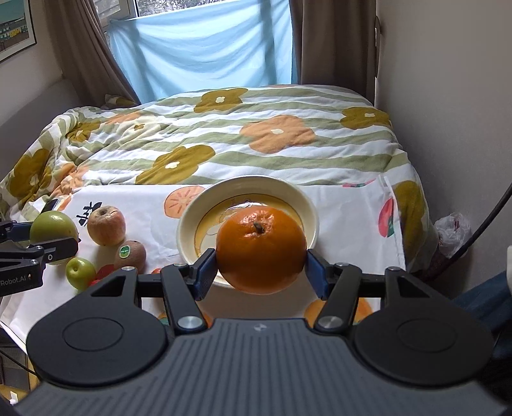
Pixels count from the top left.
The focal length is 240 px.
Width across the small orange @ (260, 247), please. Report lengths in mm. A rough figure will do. 49 mm.
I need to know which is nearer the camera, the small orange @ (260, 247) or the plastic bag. The small orange.
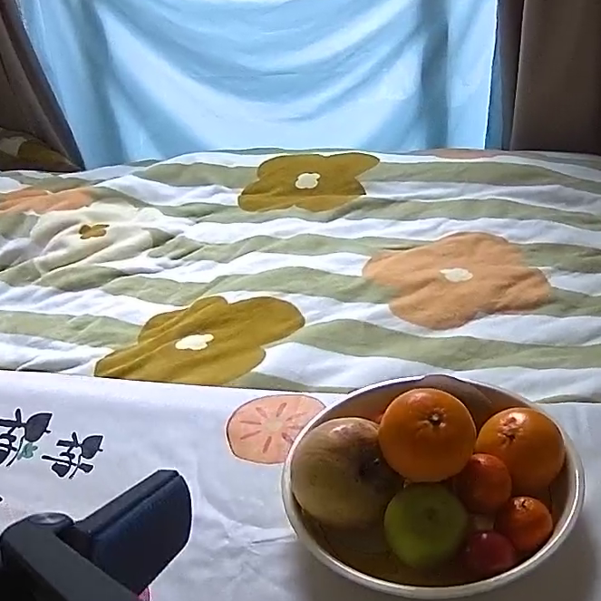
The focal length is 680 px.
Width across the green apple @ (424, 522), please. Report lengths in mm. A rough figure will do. 50 mm.
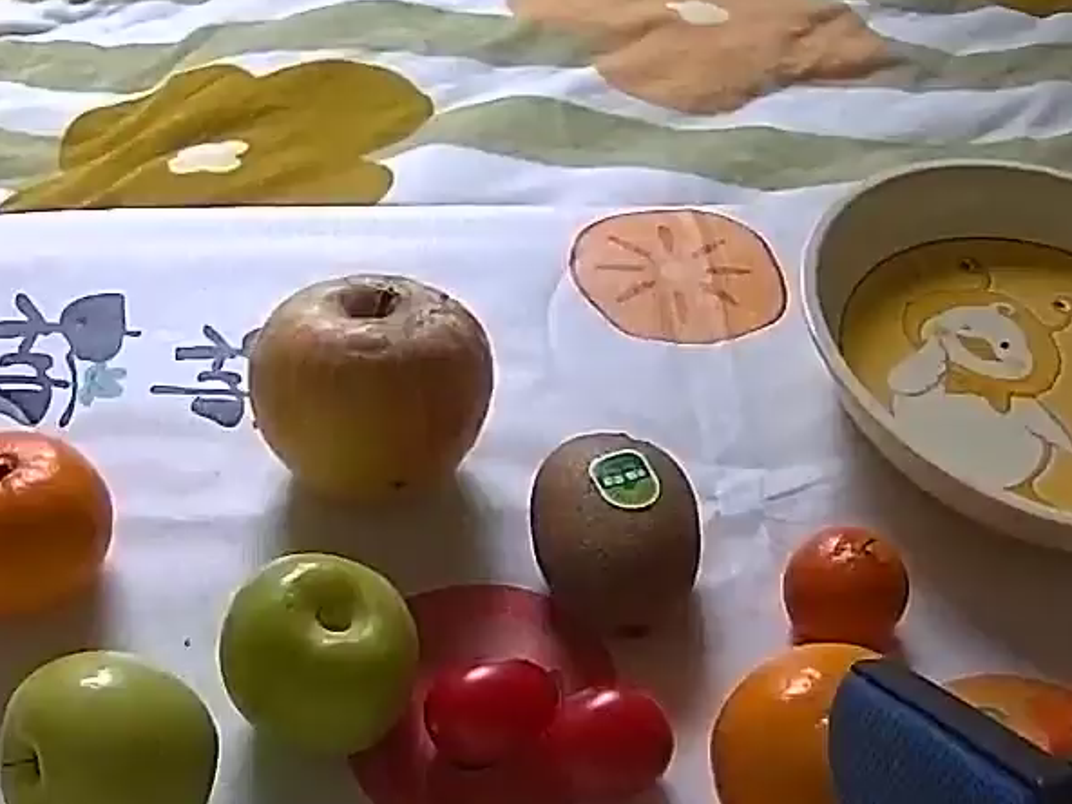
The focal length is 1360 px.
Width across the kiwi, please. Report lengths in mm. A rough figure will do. 48 mm.
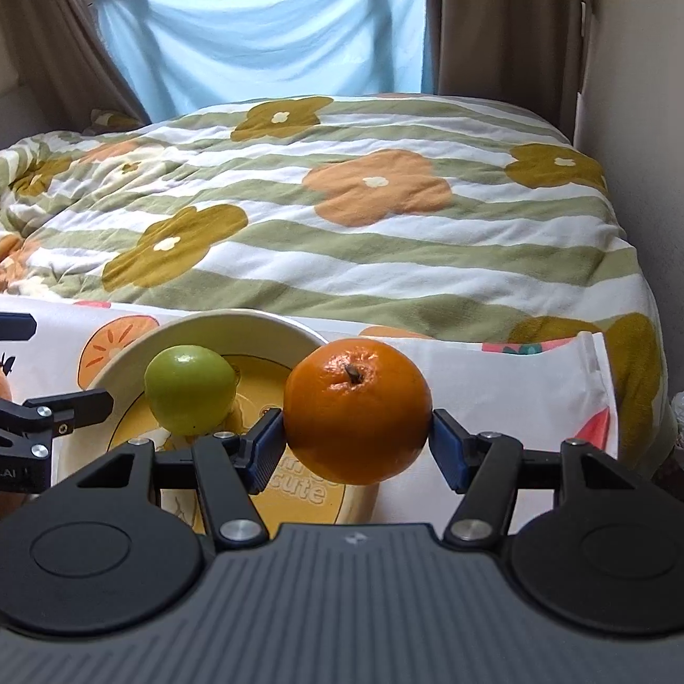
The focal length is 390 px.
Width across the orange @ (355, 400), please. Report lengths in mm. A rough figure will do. 49 mm.
